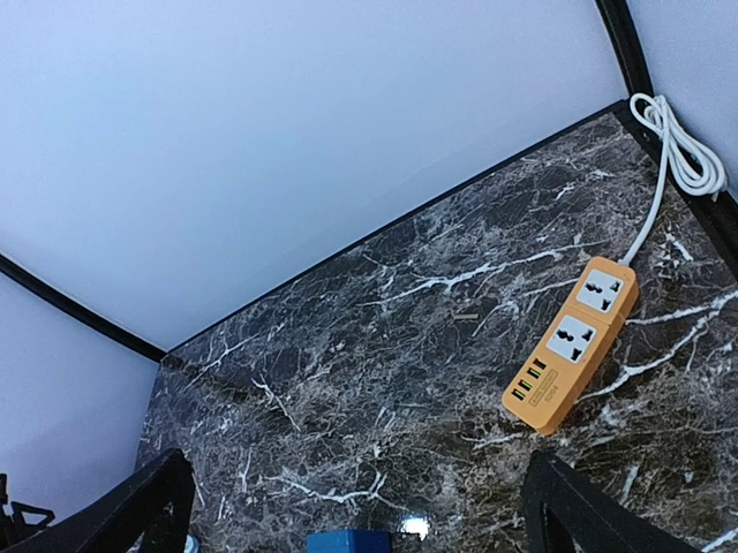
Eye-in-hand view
Prompt: Relative to the gripper's fingertips, what are the x, y and z of the orange two-socket power strip? Camera axes x forward, y right, z down; units centimeters.
Response: (19.2, 15.0, 4.0)

